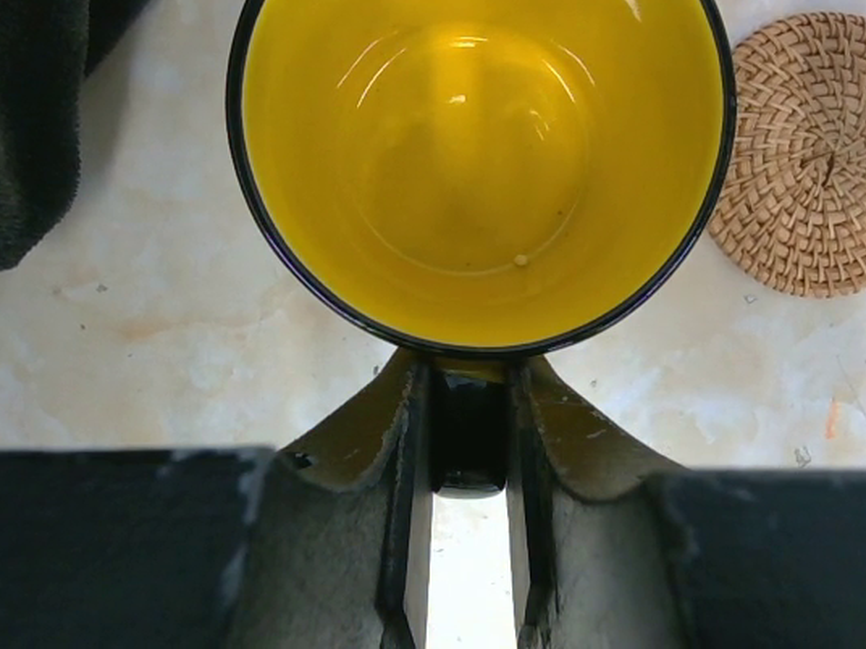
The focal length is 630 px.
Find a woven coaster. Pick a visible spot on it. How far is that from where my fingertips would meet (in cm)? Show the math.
Where the fingertips would meet: pixel (472, 343), depth ~ 14.9 cm
Woven coaster: pixel (828, 205), depth ~ 22.1 cm
Ahead = object depth - fingertip depth = 22.1 - 14.9 = 7.2 cm
Right of the fingertips ~ 12.6 cm
Down from the fingertips ~ -3.9 cm
Straight-line distance = sqrt(ahead**2 + right**2 + down**2) = sqrt(7.2**2 + 12.6**2 + (-3.9)**2) = 15.0 cm
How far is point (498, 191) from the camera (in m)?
0.149
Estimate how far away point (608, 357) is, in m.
0.221
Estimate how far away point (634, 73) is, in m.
0.128
